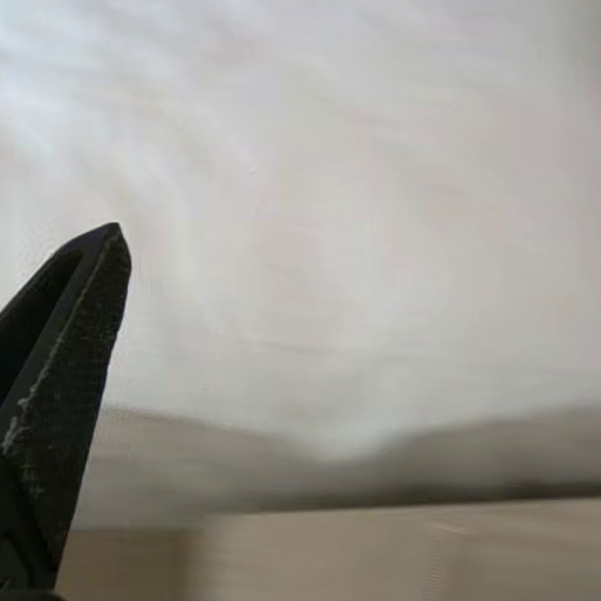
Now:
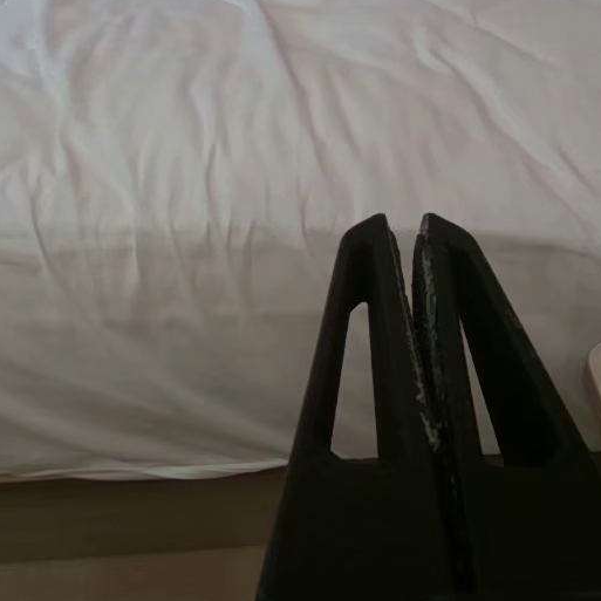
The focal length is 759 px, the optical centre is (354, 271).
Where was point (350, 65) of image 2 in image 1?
[27, 164]
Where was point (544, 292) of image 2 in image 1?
[194, 448]
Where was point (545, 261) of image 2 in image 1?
[190, 428]
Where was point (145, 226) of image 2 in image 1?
out of view
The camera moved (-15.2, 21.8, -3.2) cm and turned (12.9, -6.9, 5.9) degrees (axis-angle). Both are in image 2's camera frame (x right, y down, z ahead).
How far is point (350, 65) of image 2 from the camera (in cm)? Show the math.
Match in image 1: (27, 164)
Lens distortion: small
Without the rotation = (27, 164) rotated by (-12.9, 6.9, -5.9) degrees = (131, 365)
Disparity in y = 365 - 65 = 300 px
Pixels from centre = 365 - 271 = 94 px
Depth = (focal length * move down - pixels from centre * move ahead) / disparity = (759 * 21.8 - 94 * (-3.2)) / 300 = (16546.2 - (-300.8)) / 300 = 16847 / 300 = 56.2 cm
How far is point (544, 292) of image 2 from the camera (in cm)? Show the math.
Match in image 1: (194, 448)
Lens distortion: small
Without the rotation = (194, 448) rotated by (-12.9, 6.9, -5.9) degrees = (308, 649)
Disparity in y = 649 - 292 = 357 px
Pixels from centre = 649 - 271 = 378 px
Depth = (focal length * move down - pixels from centre * move ahead) / disparity = (759 * 21.8 - 378 * (-3.2)) / 357 = (16546.2 - (-1209.6)) / 357 = 17755.8 / 357 = 49.7 cm
